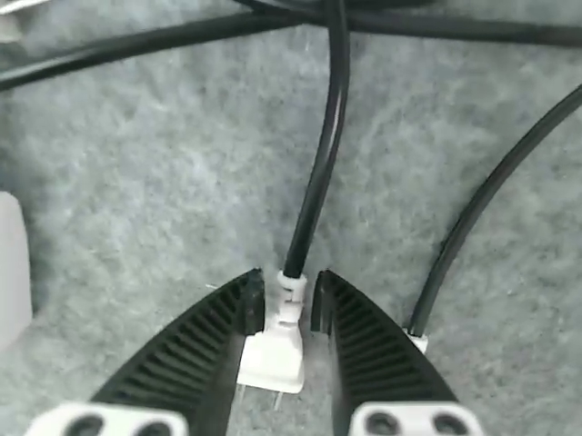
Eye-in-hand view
1. Please report the distance between the lens and the white two-prong plug near (271, 355). Give it in mm. Digits only.
135
2. Could you check which is nearer to the camera, the point at (372, 353) or the point at (431, 329)?
point at (372, 353)
3. distance from camera to the point at (146, 100)? Give it in mm. Digits only.
116
4. Depth reading at the point at (212, 198)? Give it in mm. Digits only.
125
5. Say how far the white two-prong plug near (271, 355) is from the point at (163, 82). Give it in mm. Digits only.
90
6. I need the actual distance from the point at (146, 100) to the point at (431, 329), not the on-screen one. Give it in mm. Digits only.
115
